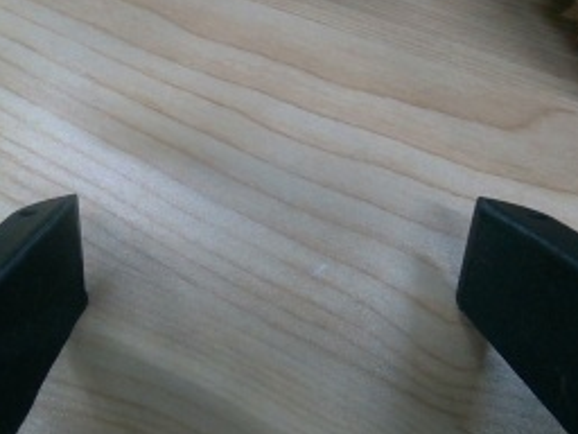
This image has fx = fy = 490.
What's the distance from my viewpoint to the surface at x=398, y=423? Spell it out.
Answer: ten centimetres
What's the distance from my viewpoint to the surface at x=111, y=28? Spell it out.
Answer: thirteen centimetres
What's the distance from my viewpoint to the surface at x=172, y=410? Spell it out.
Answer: nine centimetres
